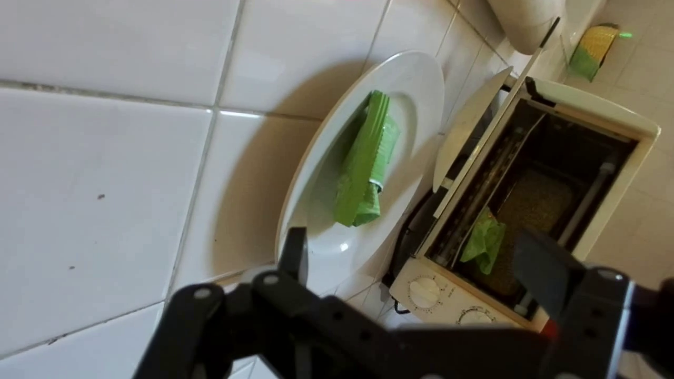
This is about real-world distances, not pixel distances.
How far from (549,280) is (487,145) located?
0.965 feet

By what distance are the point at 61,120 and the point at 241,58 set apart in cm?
7.7

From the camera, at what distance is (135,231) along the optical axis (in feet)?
0.572

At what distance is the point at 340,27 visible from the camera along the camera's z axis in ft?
0.723

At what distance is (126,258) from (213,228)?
48 millimetres

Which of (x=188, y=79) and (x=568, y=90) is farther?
(x=568, y=90)

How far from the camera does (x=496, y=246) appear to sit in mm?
588

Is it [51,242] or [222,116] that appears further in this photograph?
[222,116]

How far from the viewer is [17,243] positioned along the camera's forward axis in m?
0.137

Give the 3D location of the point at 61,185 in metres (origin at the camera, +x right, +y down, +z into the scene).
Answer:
(-0.100, -0.002, 0.139)

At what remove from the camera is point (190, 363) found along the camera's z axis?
0.083 metres

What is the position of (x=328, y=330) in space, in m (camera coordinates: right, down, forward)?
(-0.002, 0.031, 0.086)

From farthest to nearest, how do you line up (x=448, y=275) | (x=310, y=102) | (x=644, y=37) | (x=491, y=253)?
1. (x=644, y=37)
2. (x=491, y=253)
3. (x=448, y=275)
4. (x=310, y=102)

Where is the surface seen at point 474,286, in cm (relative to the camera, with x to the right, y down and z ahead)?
(17.4, 12.2, 49.2)

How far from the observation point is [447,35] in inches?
12.99

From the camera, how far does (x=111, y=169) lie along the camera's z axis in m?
0.152

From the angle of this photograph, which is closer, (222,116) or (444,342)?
(444,342)

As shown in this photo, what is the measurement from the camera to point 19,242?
0.137 m

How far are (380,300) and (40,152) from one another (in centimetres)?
50.8

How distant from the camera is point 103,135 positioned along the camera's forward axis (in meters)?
0.143

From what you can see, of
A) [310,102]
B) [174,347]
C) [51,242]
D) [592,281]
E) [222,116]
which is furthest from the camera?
[310,102]

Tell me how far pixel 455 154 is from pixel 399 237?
0.534 feet

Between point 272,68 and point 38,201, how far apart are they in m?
0.113
